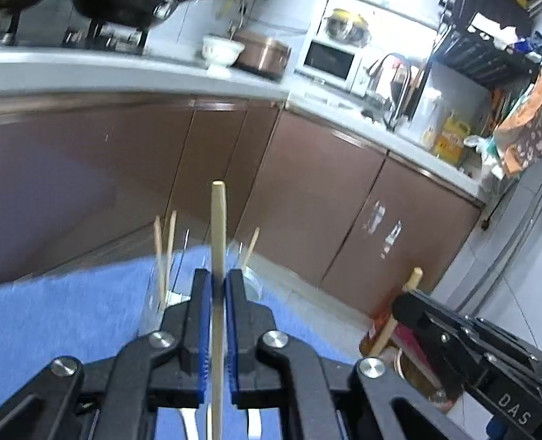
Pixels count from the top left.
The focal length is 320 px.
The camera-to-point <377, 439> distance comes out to 0.05m.
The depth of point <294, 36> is 1.56m.
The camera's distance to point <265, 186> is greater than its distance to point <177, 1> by 0.71m.
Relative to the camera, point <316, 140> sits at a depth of 1.18m.
